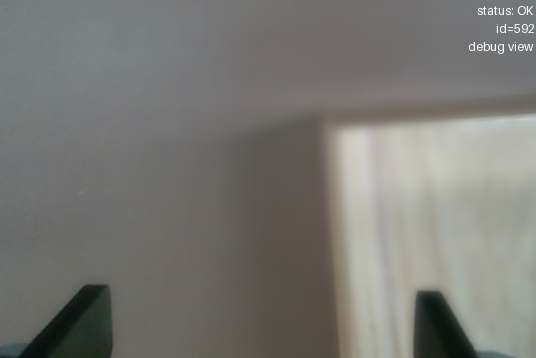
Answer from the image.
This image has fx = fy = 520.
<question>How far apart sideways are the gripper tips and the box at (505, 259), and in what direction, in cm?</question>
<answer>18.4 centimetres to the right</answer>
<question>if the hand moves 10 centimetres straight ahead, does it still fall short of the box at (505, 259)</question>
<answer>Yes</answer>
